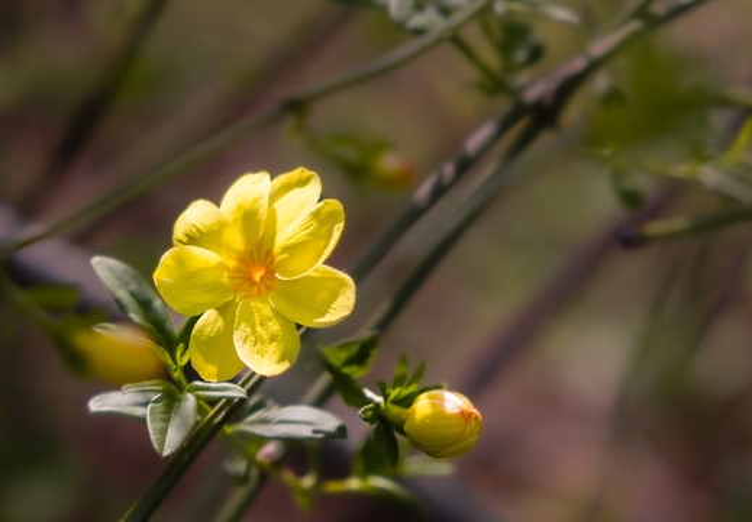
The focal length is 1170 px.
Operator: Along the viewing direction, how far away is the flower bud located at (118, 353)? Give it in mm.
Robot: about 249 mm
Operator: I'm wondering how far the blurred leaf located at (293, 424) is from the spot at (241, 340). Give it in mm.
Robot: about 18 mm
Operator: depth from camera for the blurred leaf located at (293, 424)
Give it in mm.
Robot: about 219 mm
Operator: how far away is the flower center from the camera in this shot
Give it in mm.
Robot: about 233 mm
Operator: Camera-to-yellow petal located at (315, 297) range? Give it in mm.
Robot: about 221 mm
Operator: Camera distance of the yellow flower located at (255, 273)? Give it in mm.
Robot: about 232 mm
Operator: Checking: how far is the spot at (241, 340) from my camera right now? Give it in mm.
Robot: about 219 mm
